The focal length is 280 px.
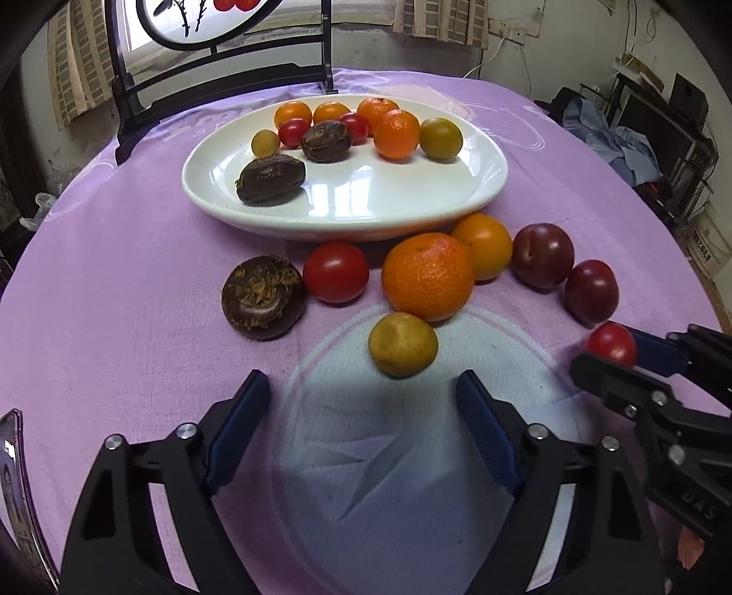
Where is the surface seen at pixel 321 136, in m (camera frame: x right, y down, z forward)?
(-0.032, -0.131, 0.195)

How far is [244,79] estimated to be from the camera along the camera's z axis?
11.98 inches

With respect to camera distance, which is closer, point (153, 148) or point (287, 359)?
point (287, 359)

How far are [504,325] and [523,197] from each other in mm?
141

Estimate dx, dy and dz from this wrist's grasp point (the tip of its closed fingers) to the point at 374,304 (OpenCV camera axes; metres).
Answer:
(0.006, -0.033, 0.011)

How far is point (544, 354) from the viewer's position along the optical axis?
12.7 cm

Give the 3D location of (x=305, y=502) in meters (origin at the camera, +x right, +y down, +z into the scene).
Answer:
(-0.022, 0.079, 0.089)

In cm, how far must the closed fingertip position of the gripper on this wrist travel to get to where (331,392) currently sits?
1.9

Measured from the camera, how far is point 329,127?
196mm

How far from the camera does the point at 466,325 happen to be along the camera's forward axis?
0.449 feet

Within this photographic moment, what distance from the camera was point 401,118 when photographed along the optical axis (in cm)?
18.7

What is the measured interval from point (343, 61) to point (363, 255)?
104.1 cm

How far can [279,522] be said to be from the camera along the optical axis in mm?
83

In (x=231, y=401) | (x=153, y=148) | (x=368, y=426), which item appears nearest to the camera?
(x=231, y=401)

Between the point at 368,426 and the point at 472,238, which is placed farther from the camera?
the point at 472,238

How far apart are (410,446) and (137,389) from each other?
13.9 centimetres

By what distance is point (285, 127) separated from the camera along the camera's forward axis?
0.689 ft

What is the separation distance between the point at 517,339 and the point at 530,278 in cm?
3.7

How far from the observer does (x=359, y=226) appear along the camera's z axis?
0.120 metres

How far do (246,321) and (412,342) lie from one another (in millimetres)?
71

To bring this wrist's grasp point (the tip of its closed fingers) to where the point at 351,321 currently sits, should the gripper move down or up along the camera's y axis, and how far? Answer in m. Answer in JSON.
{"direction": "up", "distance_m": 0.025}

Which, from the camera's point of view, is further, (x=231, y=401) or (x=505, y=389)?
(x=505, y=389)

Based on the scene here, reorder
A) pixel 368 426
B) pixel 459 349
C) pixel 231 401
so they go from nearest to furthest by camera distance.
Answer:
1. pixel 231 401
2. pixel 368 426
3. pixel 459 349

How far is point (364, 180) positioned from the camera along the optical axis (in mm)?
195

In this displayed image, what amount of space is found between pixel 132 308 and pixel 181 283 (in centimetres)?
4.0

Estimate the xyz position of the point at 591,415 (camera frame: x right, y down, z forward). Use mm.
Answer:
(125, 62, 106)

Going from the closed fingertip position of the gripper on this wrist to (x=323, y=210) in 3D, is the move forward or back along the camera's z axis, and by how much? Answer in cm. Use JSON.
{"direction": "forward", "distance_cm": 4.1}
